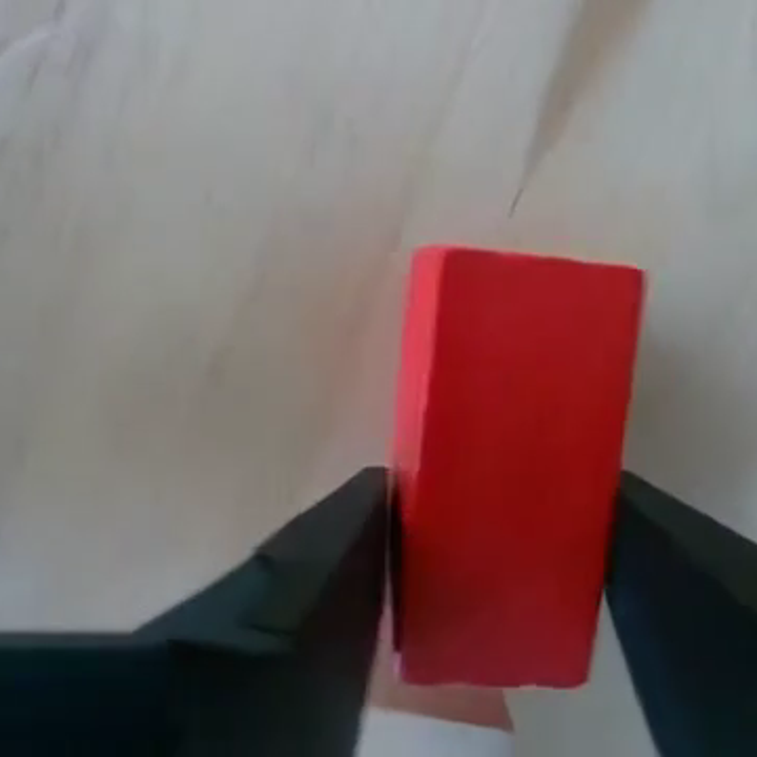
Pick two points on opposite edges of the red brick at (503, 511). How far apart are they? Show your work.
Actual size ≈ 5.9 cm
Edge pixels: (488, 687), (527, 255)
Size in pixels = √((527 - 488)² + (687 - 255)²) = 434 px
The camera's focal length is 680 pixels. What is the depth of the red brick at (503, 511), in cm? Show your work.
Distance from the camera = focal length · actual size / size in pixels = 680 · 5.9 / 434 = 9.2 cm
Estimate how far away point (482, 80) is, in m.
0.114
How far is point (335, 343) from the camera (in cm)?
11.7
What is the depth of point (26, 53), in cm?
10.4
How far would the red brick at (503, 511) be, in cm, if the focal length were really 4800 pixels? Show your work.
Distance from the camera = focal length · actual size / size in pixels = 4800 · 5.9 / 434 = 65.3 cm
